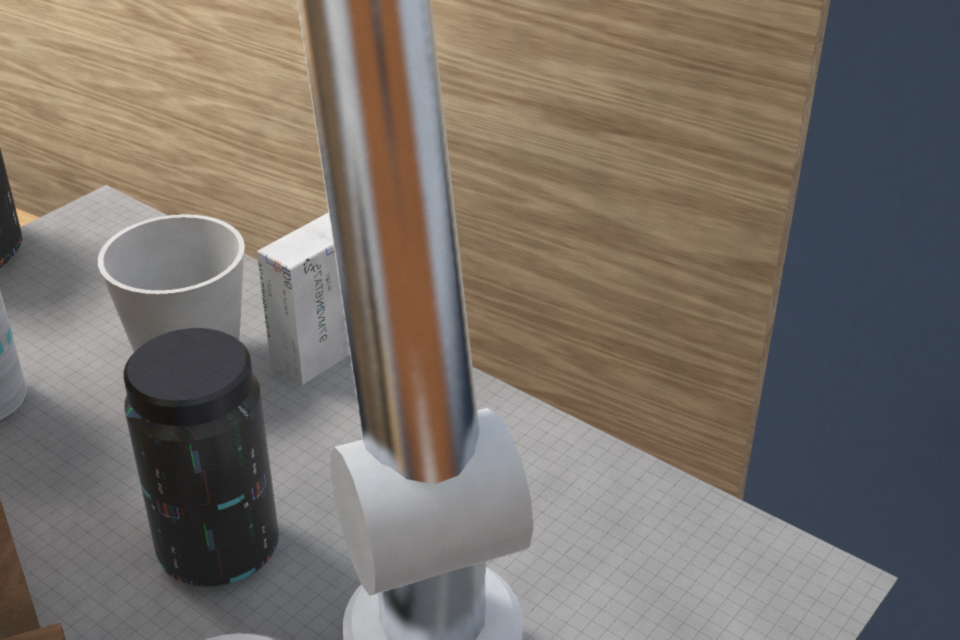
**Question:** How far is the cup at [172, 266] located from the point at [204, 291], in millimetres?
**Answer:** Roughly 77 millimetres

**Question:** From the camera's point of view, how much farther is the cup at [172, 266] than the jar at [201, 455], in millimetres?
**Answer:** Roughly 196 millimetres

**Question:** Identify whichever of the point at [402, 307] and the box at [303, 302] lies farther from the camera.
**Answer:** The box at [303, 302]

**Question:** Checking: how far is the point at [507, 499] from my camera right now, in millimetres?
**Answer:** Roughly 498 millimetres

**Question:** the depth at the point at [775, 1], in millimetres?
**Answer:** Roughly 822 millimetres

